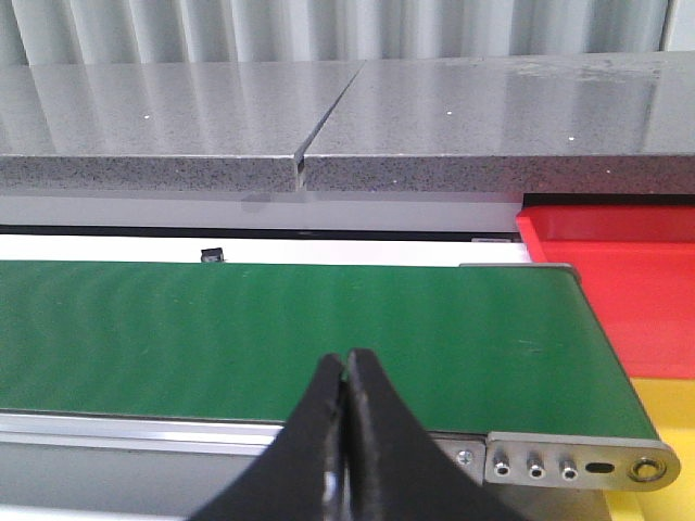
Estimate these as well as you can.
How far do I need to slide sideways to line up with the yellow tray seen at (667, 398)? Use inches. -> 7 in right
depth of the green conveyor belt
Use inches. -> roughly 12 in
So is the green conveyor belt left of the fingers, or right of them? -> right
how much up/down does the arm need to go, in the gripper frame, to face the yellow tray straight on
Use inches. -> 5 in down
